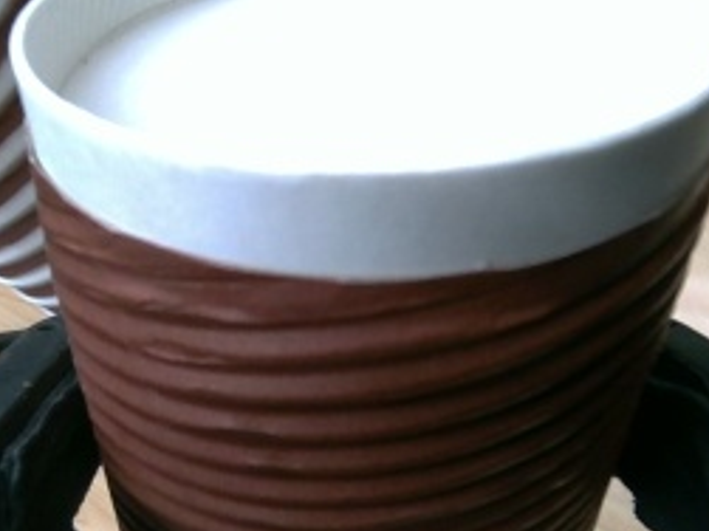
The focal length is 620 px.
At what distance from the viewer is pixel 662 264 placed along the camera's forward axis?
56 mm

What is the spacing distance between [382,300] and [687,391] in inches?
1.96

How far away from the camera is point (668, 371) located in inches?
3.18

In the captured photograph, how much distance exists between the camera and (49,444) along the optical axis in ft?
0.22

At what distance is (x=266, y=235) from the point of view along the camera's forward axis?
4.4cm

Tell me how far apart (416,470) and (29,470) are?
4.2cm

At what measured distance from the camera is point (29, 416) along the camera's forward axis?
67 millimetres

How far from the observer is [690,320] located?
30.2 centimetres

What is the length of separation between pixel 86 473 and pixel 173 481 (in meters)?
0.03

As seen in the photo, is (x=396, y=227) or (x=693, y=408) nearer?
(x=396, y=227)

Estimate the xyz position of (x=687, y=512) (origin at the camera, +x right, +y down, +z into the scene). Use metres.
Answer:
(0.041, 0.030, 0.078)

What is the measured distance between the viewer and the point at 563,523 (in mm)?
69

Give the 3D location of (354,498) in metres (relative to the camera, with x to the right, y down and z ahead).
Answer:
(0.000, 0.021, 0.055)

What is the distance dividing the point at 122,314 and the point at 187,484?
19mm

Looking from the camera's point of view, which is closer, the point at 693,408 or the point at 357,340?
the point at 357,340

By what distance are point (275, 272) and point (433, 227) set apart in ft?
0.04

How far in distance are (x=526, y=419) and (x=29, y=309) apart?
1.836 ft

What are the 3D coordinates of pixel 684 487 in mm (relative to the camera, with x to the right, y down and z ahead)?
(40, 27, 78)

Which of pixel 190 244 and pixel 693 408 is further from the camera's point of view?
pixel 693 408

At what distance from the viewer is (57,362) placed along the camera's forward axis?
74 millimetres

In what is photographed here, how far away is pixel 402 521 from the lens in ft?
0.19
